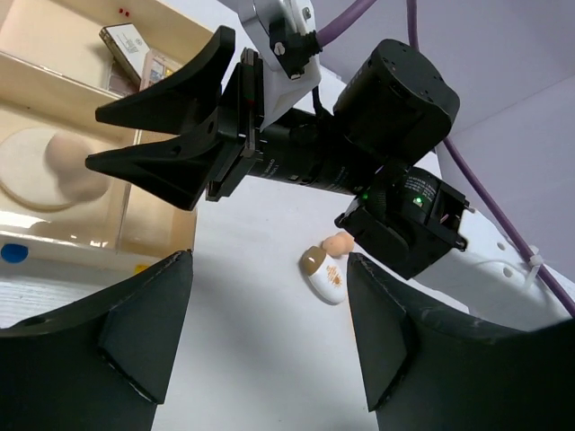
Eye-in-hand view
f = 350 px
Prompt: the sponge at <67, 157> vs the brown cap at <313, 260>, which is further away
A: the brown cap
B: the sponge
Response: A

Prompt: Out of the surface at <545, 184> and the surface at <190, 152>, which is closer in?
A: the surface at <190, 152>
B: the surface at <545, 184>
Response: A

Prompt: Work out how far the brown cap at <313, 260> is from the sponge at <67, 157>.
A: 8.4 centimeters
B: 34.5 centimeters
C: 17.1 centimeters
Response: B

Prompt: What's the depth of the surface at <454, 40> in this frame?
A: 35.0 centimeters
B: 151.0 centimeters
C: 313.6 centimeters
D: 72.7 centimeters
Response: D

